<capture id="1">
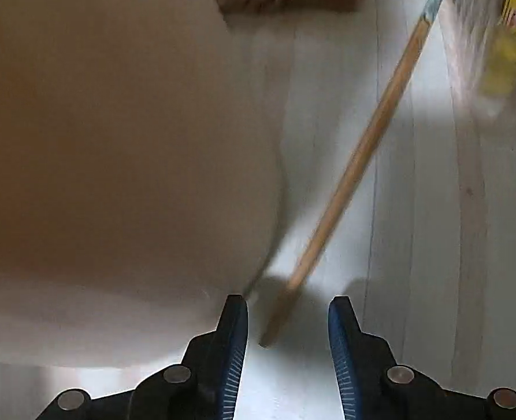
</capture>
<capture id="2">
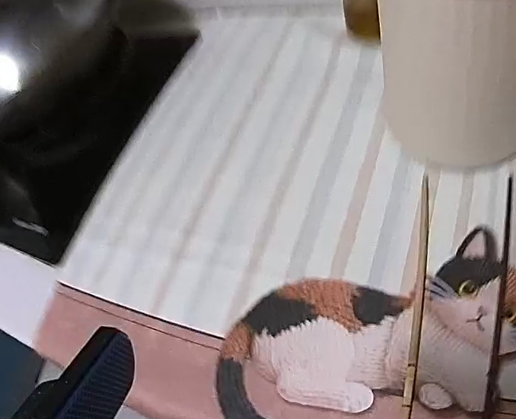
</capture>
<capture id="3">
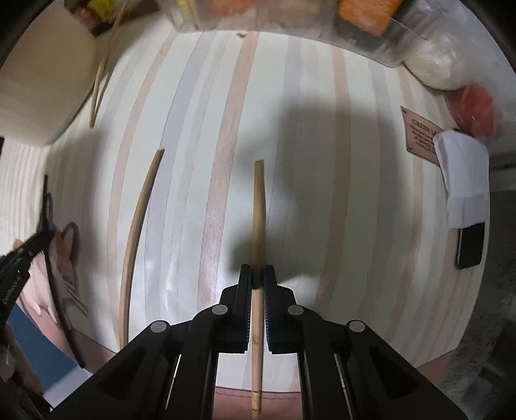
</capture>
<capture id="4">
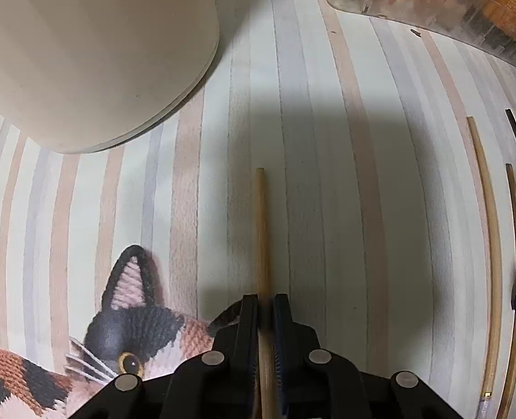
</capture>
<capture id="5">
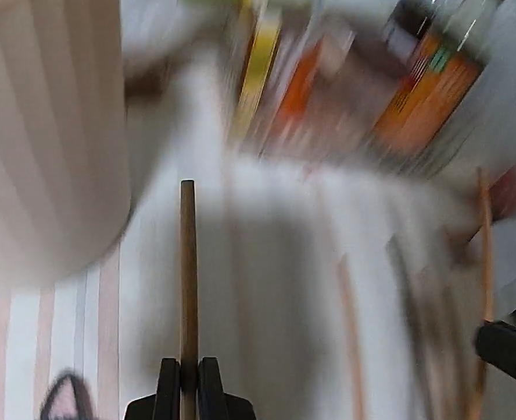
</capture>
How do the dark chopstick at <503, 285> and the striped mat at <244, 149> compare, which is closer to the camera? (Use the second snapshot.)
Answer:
dark chopstick
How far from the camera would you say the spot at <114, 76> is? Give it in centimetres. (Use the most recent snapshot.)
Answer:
17.1
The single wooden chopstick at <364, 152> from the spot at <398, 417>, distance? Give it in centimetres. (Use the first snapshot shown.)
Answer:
9.9
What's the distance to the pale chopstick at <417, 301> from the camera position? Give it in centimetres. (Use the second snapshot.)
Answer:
35.9
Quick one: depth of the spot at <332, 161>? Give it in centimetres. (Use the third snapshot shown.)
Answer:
13.7
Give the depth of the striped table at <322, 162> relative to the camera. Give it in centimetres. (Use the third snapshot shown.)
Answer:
13.7
